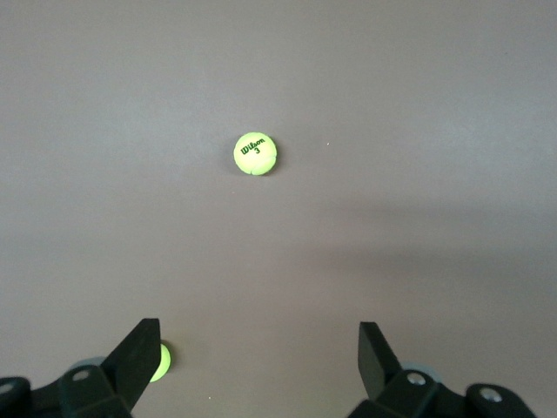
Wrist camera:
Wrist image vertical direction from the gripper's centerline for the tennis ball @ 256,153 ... up
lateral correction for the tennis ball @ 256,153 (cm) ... 2.9 left
